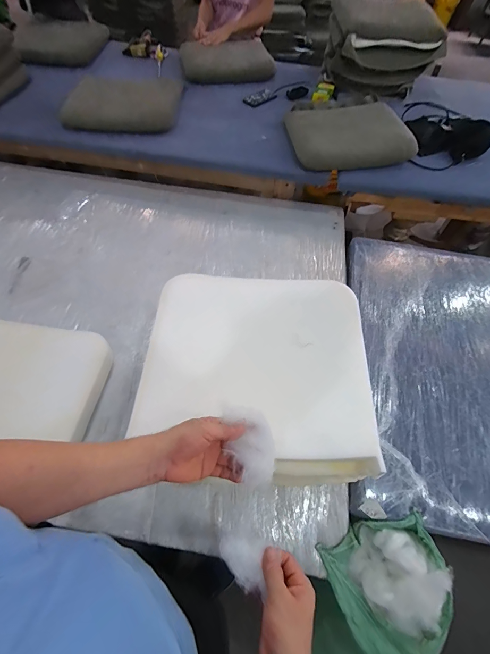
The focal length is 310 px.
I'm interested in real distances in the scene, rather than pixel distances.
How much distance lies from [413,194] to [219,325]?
0.98 meters

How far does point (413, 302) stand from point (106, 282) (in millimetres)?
1015

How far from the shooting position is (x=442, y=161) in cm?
118.0

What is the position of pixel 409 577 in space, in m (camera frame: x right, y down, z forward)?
(0.318, 0.483, 0.595)

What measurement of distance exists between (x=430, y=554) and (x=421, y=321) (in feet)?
2.00

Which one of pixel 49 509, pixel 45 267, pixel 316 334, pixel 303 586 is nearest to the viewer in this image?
pixel 49 509

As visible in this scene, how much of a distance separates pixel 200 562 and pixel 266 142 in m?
1.58

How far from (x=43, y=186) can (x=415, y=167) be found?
145.9 centimetres

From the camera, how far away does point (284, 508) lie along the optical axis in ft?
2.27

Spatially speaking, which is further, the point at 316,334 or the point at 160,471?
the point at 316,334

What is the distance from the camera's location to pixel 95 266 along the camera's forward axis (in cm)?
106.9

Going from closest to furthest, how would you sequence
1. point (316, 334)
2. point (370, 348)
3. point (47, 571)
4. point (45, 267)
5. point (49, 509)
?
point (47, 571), point (49, 509), point (316, 334), point (370, 348), point (45, 267)

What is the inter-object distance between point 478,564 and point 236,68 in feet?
7.92

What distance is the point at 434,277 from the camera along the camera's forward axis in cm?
104.7

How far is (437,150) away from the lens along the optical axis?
1191 millimetres

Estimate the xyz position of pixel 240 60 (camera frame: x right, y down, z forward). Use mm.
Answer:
(-21, -1249, 1443)

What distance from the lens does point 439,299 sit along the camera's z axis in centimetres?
100.4

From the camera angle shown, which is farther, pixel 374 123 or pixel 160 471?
pixel 374 123

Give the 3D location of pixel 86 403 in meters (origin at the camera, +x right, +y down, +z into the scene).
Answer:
(-0.381, 0.185, 0.742)

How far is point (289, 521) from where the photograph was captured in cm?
68.2

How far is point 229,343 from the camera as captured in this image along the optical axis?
67.7 centimetres

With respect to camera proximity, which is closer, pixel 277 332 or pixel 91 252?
pixel 277 332

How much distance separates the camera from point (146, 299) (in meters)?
0.99
